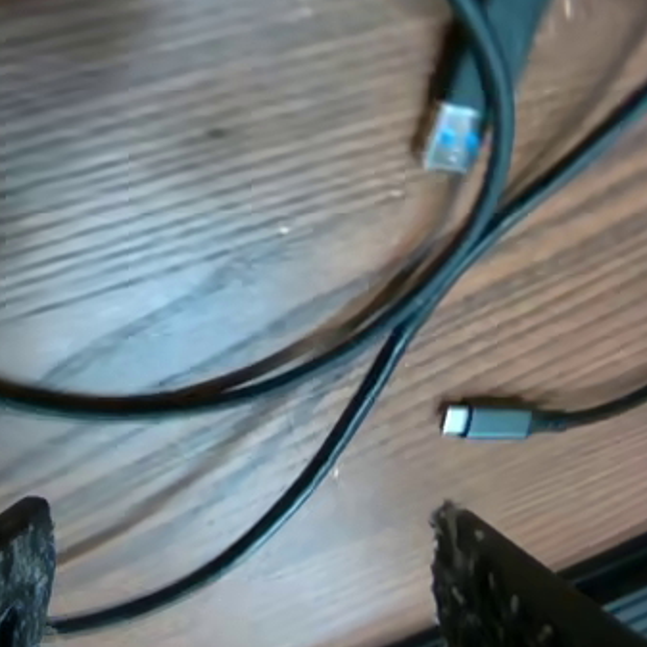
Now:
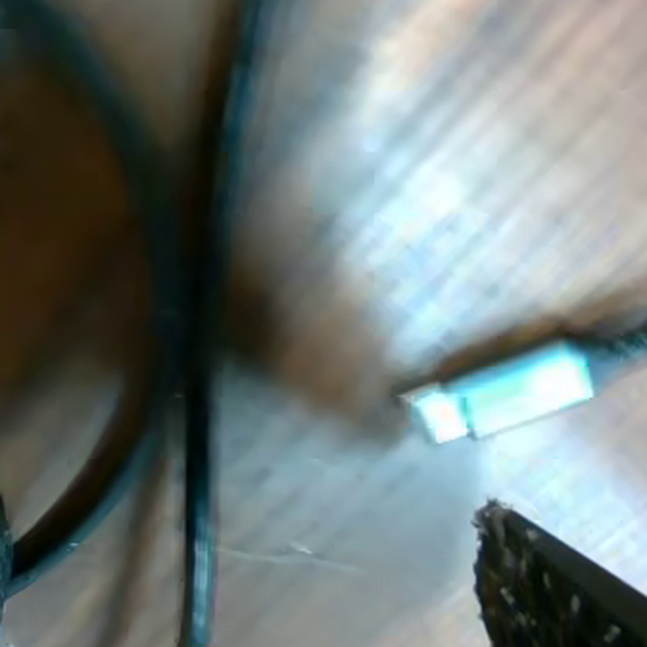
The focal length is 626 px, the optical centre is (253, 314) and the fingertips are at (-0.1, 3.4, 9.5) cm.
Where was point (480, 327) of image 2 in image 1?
[490, 380]
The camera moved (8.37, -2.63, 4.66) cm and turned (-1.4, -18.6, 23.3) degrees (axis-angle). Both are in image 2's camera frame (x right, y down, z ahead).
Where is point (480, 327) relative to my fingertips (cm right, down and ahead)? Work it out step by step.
Match in image 1: (490, 380)
Lens distortion: small
Corrected for the turn = (490, 380) rotated by (1.4, 18.6, -23.3) degrees = (766, 210)
Shift in x = 766 − 480 = 286 px
Pixels from centre = 766 − 253 = 513 px
Depth = (focal length × move right − pixels from centre × move ahead) ÷ shift = (626 × 8.37 − 513 × 4.66) ÷ 286 = (5239.62 − 2390.58) ÷ 286 = 2849.04 ÷ 286 = 10.0 cm
Right of the camera = (x − centre x) × depth ÷ focal length = (480 − 253) × 10.0 ÷ 626 = 3.6 cm
Down from the camera = (y − centre y) × depth ÷ focal length = (327 − 314) × 10.0 ÷ 626 = 0.2 cm
Offset = (right, down, depth) − fingertips = (3.6, 0.2, 10.0) − (-0.1, 3.4, 9.5) = (3.7, -3.2, 0.5) cm
Would the fingertips close on that exact spot? no
